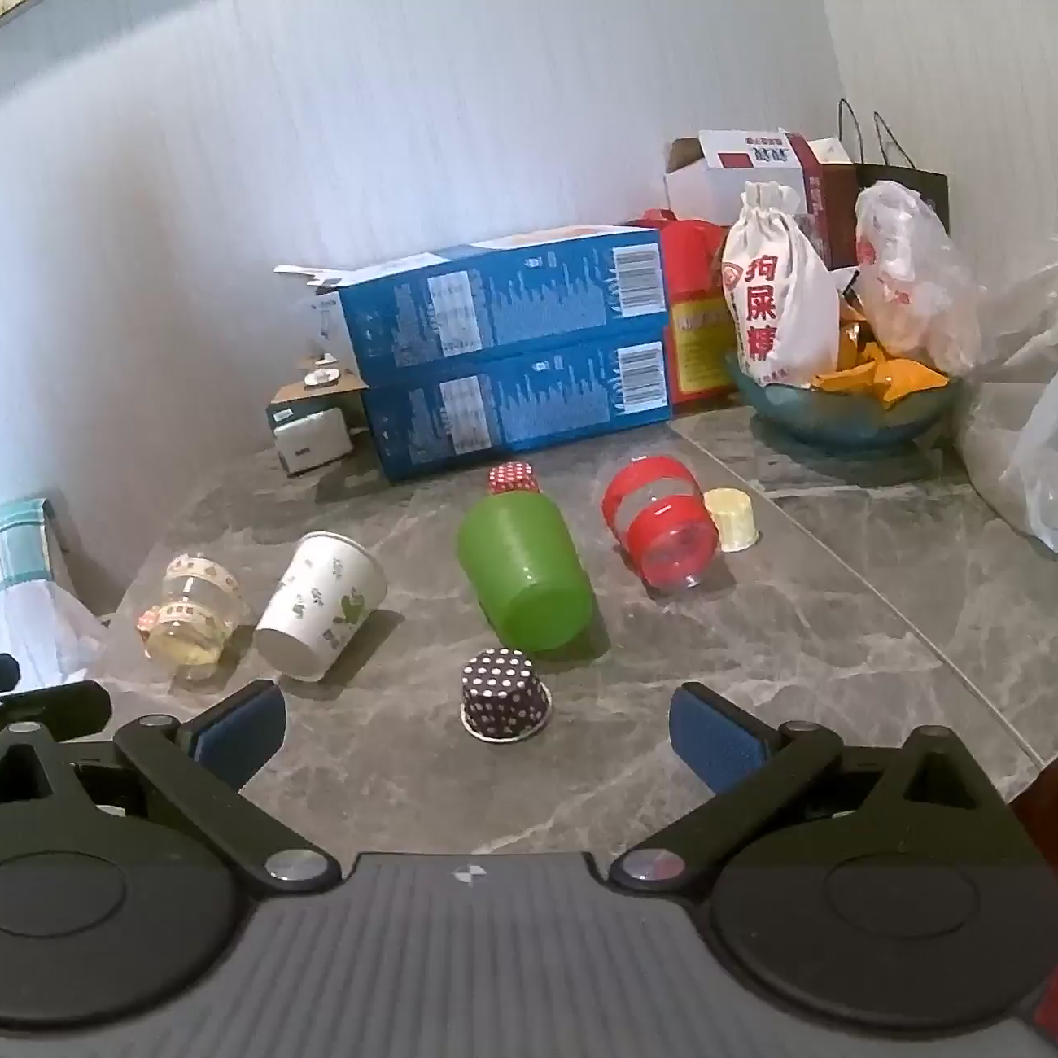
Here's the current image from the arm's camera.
Q1. Actual length of the white patterned paper cup @ (330,589), please. Report lengths in millimetres.
A1. 95 millimetres

Q2. width of the green plastic cup @ (519,560)? Report lengths in millimetres.
A2. 62 millimetres

Q3. What's the actual width across the white patterned paper cup @ (330,589)? Report lengths in millimetres.
A3. 56 millimetres

Q4. The green plastic cup @ (519,560) length? Report lengths in millimetres.
A4. 101 millimetres

